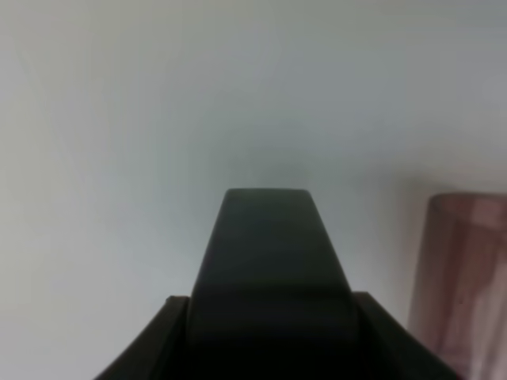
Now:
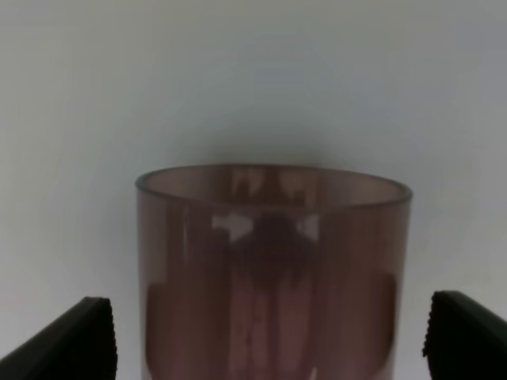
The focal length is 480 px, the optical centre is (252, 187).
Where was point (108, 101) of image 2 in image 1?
[420, 159]
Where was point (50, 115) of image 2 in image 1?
[382, 166]
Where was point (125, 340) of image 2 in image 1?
[407, 316]
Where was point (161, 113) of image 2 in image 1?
[453, 169]
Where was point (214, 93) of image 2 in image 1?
[492, 158]
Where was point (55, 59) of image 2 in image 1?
[390, 131]
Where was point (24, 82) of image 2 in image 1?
[369, 144]
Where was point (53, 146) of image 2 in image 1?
[380, 186]
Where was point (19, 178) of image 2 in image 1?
[356, 205]
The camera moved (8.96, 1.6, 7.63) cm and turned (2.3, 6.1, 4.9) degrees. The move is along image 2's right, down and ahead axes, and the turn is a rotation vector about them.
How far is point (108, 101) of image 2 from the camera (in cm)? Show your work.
Same point in image 1: (420, 159)
Lens distortion: small
With the camera's turn undone = (420, 159) rotated by (-2.3, -6.1, -4.9) degrees = (362, 167)
Shift in x = 362 - 108 = 254 px
Pixels from centre = 362 - 252 = 110 px
Depth = (focal length * move right - pixels from centre * move ahead) / shift = (480 * 8.96 - 110 * 7.63) / 254 = (4300.8 - 839.3) / 254 = 3461.5 / 254 = 13.6 cm
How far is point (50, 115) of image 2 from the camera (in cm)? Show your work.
Same point in image 1: (382, 166)
Lens distortion: small
With the camera's turn undone = (382, 166) rotated by (-2.3, -6.1, -4.9) degrees = (327, 177)
Shift in x = 327 - 50 = 277 px
Pixels from centre = 327 - 252 = 75 px
Depth = (focal length * move right - pixels from centre * move ahead) / shift = (480 * 8.96 - 75 * 7.63) / 277 = (4300.8 - 572.25) / 277 = 3728.55 / 277 = 13.5 cm
